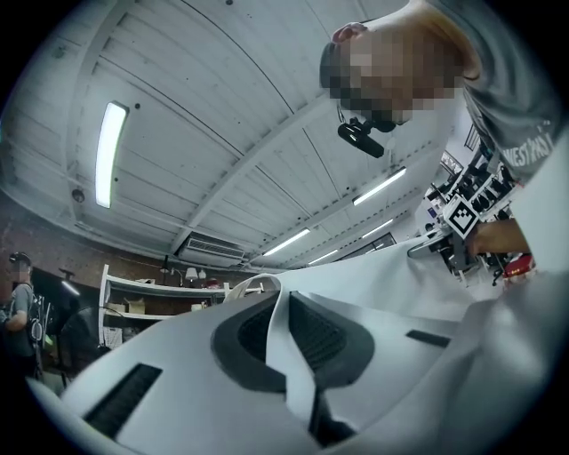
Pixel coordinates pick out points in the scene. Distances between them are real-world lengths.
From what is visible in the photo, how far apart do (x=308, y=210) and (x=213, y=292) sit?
97.35 inches

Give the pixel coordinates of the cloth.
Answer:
(400,284)

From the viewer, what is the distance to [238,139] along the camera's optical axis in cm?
124.8

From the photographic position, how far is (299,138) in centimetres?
144.1

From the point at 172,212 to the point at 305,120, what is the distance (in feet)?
7.202

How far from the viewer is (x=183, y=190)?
1506mm

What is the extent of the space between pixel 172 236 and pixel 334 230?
4.067m

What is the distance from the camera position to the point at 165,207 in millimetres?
1583

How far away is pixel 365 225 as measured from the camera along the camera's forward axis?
12.948ft

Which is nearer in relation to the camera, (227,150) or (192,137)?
(192,137)

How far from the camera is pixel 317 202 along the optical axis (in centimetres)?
258.5

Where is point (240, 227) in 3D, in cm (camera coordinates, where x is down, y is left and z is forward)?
(0.4, 89.9, 253.4)

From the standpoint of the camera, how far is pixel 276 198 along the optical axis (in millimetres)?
2194

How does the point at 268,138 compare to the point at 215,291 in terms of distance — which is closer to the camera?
the point at 268,138

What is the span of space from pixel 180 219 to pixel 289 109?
221.2 cm

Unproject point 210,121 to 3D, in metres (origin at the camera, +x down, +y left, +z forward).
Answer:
(-1.029, 0.742, 1.000)

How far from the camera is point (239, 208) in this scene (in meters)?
2.126

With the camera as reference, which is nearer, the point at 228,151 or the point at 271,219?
the point at 228,151
